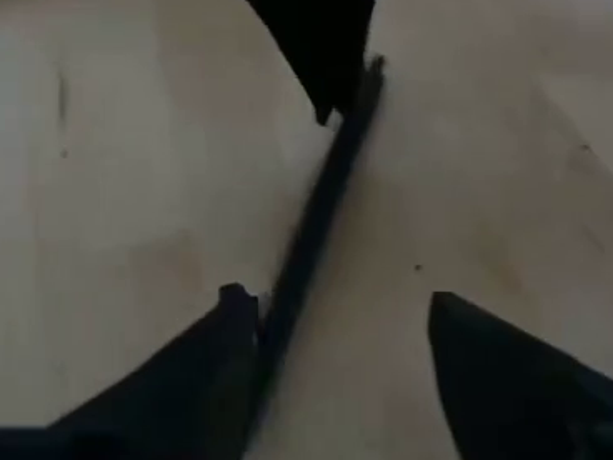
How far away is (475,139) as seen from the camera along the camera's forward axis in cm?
18.6

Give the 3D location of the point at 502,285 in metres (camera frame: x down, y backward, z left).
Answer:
(0.016, -0.156, -0.056)

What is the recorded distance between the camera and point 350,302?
158 mm

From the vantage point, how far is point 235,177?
187 mm

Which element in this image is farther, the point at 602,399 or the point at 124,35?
the point at 124,35

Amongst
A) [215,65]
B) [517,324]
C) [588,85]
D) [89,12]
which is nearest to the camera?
[517,324]

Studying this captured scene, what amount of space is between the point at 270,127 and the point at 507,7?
0.111 metres

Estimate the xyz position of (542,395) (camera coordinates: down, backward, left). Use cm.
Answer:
(2.0, -6.6, -2.8)

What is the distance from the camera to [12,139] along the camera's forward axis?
0.680ft

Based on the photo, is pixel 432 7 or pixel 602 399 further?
pixel 432 7

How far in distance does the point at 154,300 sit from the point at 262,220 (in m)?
0.042

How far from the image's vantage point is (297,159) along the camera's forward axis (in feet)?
0.617

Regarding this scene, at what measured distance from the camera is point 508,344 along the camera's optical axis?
3.14 inches

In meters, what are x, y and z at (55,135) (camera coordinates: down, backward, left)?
(-0.037, -0.206, 0.098)

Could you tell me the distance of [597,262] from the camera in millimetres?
158

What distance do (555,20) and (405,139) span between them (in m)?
0.085

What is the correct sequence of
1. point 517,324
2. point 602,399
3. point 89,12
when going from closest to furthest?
point 602,399, point 517,324, point 89,12

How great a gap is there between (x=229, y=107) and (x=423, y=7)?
0.307 ft

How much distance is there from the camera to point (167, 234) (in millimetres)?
177

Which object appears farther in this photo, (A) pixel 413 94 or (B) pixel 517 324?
(A) pixel 413 94

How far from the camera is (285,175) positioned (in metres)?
0.185

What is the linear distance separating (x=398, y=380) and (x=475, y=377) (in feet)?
0.215
